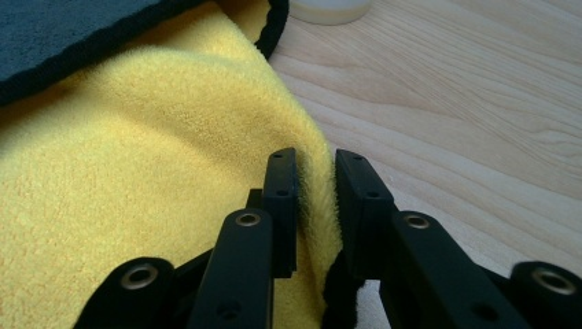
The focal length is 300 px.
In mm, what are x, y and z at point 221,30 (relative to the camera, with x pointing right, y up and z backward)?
(-29, 56, -124)

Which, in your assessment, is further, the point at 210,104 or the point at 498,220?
the point at 498,220

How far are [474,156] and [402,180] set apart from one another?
3.9cm

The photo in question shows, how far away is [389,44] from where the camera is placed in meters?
0.170

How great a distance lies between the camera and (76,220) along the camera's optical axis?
0.293ft

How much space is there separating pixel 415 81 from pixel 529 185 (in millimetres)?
71

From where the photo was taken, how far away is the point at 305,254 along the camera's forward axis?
0.291 ft

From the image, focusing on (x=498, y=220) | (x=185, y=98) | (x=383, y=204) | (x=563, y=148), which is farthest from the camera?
(x=563, y=148)

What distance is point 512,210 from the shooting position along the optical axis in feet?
0.407

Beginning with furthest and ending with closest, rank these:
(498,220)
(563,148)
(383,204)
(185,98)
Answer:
(563,148), (498,220), (185,98), (383,204)

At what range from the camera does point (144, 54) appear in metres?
0.109

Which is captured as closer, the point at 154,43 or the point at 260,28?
the point at 154,43

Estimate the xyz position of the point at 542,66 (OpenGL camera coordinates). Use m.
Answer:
(0.149, 0.058, -0.175)

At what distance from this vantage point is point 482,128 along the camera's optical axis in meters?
0.145

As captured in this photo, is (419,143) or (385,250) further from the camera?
(419,143)

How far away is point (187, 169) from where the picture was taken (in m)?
0.101

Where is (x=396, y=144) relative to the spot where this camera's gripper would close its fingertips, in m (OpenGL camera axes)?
(0.039, 0.015, -0.022)

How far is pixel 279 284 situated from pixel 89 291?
52 mm

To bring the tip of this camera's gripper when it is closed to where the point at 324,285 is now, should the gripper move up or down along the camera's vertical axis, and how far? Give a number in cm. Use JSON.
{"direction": "down", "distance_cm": 2.8}

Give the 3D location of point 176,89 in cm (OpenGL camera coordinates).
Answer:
(-3.8, 2.5, -10.0)

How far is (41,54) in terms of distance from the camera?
97 millimetres

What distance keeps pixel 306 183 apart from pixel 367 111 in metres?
0.066

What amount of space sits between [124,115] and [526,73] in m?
0.208

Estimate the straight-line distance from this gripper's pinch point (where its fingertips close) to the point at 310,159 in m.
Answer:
0.017

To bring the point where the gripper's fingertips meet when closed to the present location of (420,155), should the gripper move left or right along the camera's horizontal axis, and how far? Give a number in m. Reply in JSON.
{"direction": "right", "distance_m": 0.049}

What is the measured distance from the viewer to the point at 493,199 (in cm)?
12.5

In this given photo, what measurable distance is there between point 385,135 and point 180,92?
0.292 ft
